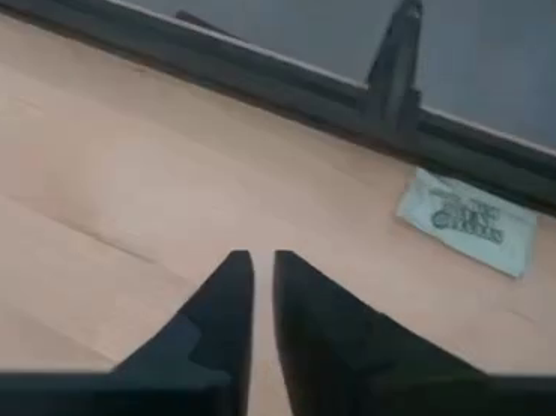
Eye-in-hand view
| the packet at pixel (468, 221) real-world length | 6.5 centimetres |
| the packet at pixel (468, 221) depth (from camera) | 23.9 centimetres |
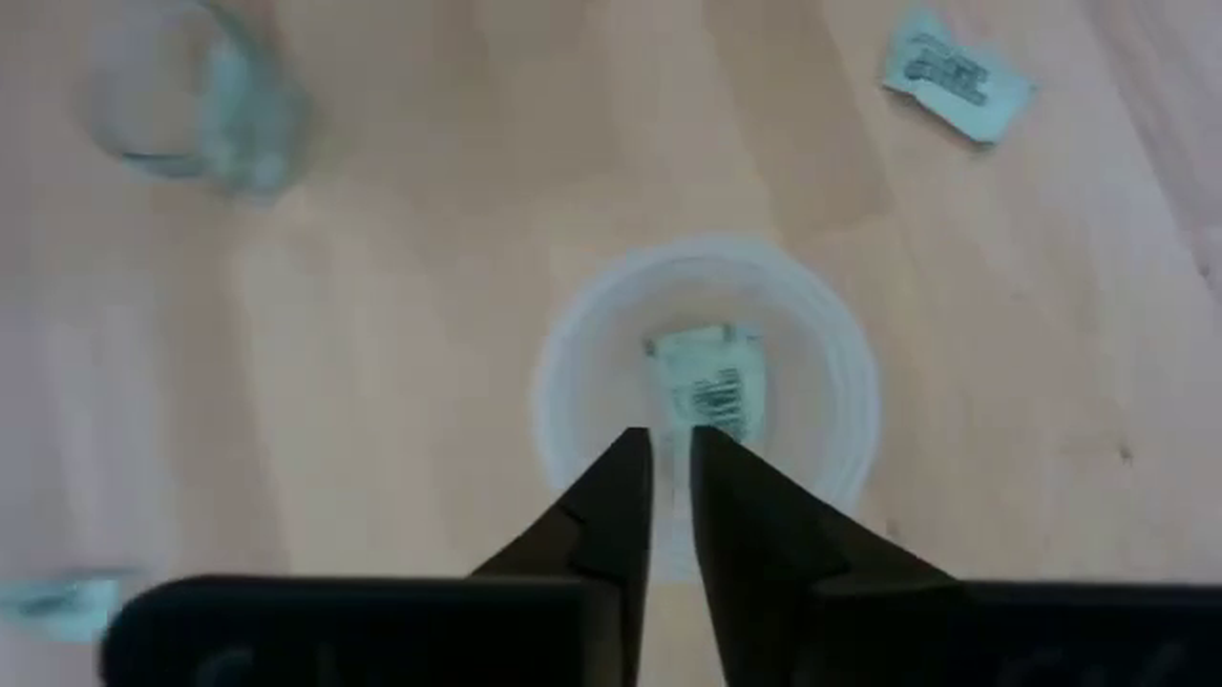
| the loose packet at pixel (957, 77) real-world length | 5.7 centimetres |
| the loose packet at pixel (957, 77) depth (from camera) | 23.8 centimetres |
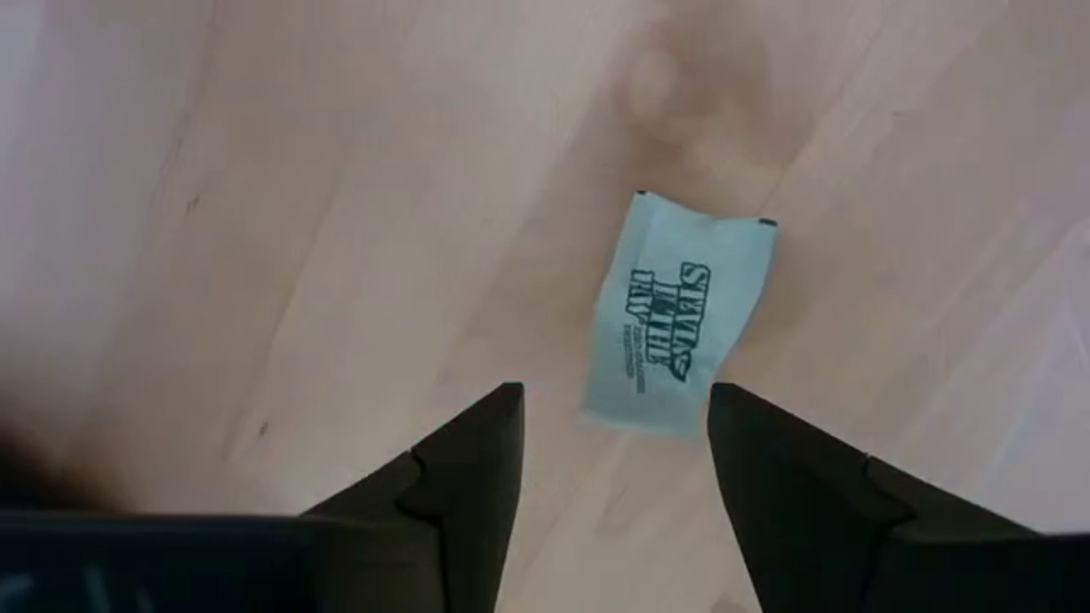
| the pale green Stevia packet at pixel (668, 319) real-world length | 5.4 centimetres |
| the pale green Stevia packet at pixel (668, 319) depth (from camera) | 13.3 centimetres |
